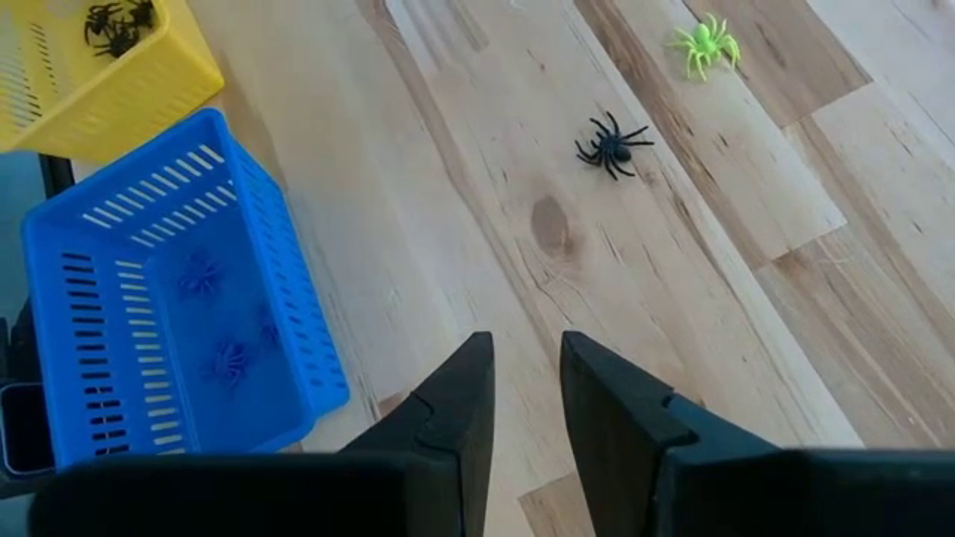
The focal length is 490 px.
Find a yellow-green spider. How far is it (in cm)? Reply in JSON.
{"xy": [705, 44], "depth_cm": 22.8}
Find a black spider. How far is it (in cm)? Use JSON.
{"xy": [611, 143], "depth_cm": 22.8}
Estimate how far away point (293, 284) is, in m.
0.219
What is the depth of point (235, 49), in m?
0.298
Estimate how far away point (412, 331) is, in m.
0.234
